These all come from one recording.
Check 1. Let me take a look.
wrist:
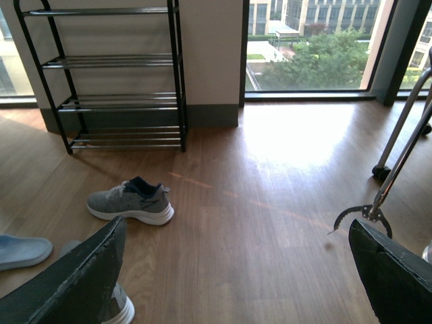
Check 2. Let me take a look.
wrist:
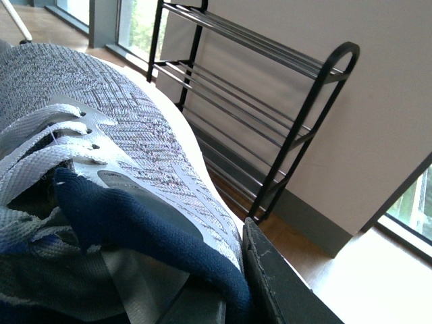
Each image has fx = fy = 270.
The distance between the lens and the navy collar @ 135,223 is 7 centimeters.
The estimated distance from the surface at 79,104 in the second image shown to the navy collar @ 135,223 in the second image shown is 9 centimeters.
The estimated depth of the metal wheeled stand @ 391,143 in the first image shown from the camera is 90 centimeters.
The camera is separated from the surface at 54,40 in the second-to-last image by 110 centimeters.
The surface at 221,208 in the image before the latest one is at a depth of 85 centimeters.
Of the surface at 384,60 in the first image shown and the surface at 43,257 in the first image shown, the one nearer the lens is the surface at 43,257 in the first image shown.
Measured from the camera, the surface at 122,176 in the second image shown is 9 centimeters away.
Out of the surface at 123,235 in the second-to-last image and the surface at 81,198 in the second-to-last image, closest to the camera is the surface at 123,235 in the second-to-last image.
